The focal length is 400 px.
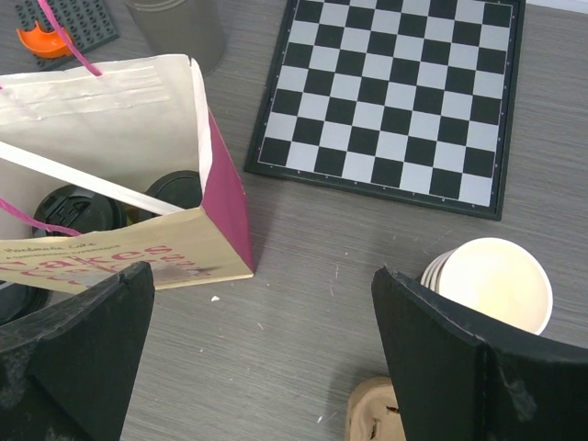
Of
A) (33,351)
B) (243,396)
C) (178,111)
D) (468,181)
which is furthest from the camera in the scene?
(468,181)

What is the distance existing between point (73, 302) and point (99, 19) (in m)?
0.62

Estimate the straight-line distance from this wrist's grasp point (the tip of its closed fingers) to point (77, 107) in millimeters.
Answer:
240

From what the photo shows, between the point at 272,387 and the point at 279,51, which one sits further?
the point at 279,51

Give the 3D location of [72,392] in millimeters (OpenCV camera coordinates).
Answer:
(-50, 39, 85)

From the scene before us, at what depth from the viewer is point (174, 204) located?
0.37 metres

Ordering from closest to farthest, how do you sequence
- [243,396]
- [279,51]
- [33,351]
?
[33,351] < [243,396] < [279,51]

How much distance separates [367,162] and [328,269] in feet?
0.47

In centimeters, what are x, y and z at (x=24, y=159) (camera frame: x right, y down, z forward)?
(-21.9, -5.0, 30.9)

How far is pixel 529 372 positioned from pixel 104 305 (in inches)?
3.77

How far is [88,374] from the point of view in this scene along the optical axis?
0.306ft

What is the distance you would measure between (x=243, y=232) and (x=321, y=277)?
126 millimetres

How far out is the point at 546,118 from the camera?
21.08 inches

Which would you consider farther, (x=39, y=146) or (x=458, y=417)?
(x=39, y=146)

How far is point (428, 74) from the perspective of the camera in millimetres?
531

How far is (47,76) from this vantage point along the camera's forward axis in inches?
10.41

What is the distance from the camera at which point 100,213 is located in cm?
37.3

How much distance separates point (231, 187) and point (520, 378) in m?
0.31

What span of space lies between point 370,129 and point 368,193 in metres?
0.09

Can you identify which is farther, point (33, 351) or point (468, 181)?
point (468, 181)

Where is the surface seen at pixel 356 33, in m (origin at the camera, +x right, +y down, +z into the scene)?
(0.084, -0.255, 0.548)

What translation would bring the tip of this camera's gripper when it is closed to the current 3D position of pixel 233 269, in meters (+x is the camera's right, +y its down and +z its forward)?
(-0.055, 0.035, 0.289)

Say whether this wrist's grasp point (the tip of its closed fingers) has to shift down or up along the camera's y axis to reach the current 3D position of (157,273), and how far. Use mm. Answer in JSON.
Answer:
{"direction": "down", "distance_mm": 31}

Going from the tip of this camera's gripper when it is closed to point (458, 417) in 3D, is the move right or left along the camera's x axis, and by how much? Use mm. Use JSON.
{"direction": "right", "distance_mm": 47}

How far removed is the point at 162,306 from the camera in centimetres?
48.6

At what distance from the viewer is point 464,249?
33.6 centimetres

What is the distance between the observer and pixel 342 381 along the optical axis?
0.46 metres
